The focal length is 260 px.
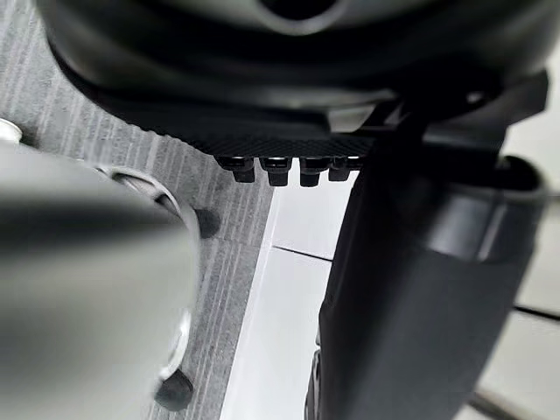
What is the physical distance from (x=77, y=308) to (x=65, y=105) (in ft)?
2.00

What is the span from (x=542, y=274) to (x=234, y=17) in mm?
172

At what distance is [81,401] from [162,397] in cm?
59.1

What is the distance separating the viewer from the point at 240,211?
633mm

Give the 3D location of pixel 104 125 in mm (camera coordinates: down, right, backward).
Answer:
(-204, -396, -548)

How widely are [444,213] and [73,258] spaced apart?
0.16m

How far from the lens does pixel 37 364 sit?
0.10 m

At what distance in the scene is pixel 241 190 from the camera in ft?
2.07

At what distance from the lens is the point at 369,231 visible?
5.3 centimetres

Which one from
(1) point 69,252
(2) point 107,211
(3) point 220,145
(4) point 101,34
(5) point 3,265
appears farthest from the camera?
(2) point 107,211

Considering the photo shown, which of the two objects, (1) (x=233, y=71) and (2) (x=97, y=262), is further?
(2) (x=97, y=262)

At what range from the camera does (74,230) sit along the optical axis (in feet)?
0.44

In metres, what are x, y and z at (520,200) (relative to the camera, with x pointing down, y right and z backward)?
(-0.003, 0.036, -0.041)

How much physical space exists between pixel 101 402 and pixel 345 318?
14.7 cm

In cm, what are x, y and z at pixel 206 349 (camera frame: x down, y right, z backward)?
(29.8, -20.3, -61.6)

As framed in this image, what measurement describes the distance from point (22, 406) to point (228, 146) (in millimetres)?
126

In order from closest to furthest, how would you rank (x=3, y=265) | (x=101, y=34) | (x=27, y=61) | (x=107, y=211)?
(x=101, y=34) → (x=3, y=265) → (x=107, y=211) → (x=27, y=61)

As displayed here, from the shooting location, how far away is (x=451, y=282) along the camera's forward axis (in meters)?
0.05

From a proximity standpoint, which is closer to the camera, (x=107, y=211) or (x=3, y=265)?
(x=3, y=265)

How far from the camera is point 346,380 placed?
0.06 meters

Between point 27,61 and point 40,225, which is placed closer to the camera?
point 40,225

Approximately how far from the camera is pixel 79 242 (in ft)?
0.44

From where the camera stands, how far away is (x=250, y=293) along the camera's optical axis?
0.64 m
